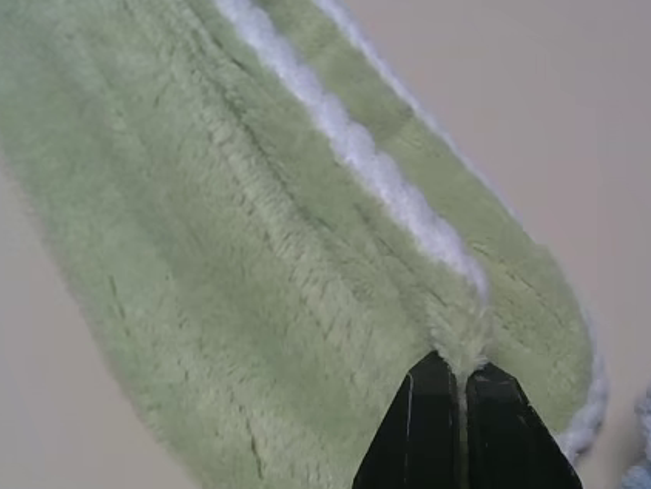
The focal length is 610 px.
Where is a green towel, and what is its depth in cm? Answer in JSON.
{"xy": [267, 233], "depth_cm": 15.9}
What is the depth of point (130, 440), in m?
0.148
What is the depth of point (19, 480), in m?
0.139
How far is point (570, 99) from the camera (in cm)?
24.0
